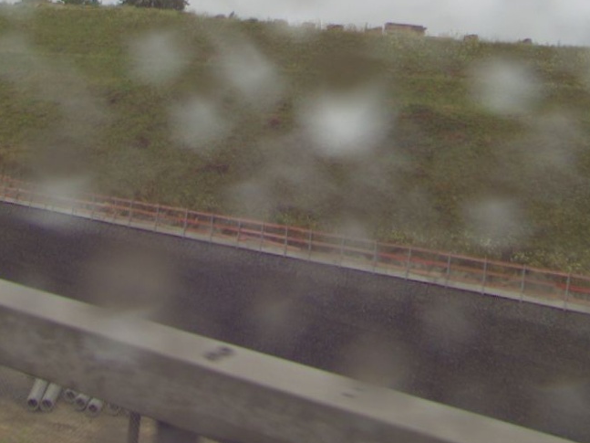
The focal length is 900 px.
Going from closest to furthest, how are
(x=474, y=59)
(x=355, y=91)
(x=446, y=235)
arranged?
1. (x=446, y=235)
2. (x=355, y=91)
3. (x=474, y=59)

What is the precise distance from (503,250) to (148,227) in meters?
18.8

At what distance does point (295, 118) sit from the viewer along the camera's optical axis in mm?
57083

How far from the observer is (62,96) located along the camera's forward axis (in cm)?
6874

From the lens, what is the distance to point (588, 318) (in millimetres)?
37277

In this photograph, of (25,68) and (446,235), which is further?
(25,68)

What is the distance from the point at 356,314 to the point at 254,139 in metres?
17.6

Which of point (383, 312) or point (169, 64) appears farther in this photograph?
point (169, 64)

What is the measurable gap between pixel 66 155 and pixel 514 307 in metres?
33.9

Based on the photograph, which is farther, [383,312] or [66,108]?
[66,108]

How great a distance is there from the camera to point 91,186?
56166 mm

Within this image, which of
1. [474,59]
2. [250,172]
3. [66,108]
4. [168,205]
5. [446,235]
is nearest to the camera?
[446,235]

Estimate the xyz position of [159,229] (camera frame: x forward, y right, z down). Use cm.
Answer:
(4860, -735, 39)

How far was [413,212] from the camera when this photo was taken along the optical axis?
153ft

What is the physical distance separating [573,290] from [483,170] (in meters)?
10.3

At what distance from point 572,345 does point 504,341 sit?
8.98ft

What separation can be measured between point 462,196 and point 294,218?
879 centimetres

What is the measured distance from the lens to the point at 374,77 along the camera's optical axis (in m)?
59.6

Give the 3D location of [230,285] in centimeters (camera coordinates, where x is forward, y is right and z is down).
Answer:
(4600, -330, 305)

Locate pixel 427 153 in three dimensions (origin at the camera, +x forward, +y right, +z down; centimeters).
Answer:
(5060, 736, -369)

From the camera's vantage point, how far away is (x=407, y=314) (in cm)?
4115

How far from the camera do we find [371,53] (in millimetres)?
66029

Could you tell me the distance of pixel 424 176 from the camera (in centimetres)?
4892
